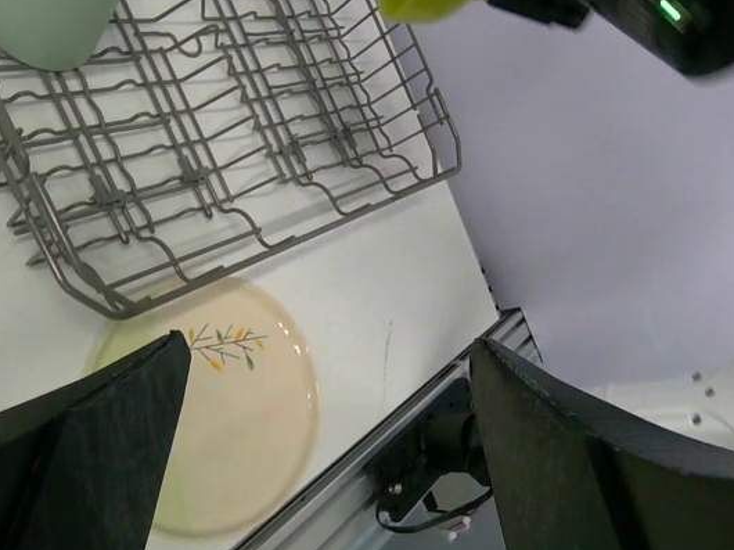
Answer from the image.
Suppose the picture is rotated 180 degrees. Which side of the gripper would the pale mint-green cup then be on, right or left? Right.
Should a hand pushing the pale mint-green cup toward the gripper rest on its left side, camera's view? Yes.
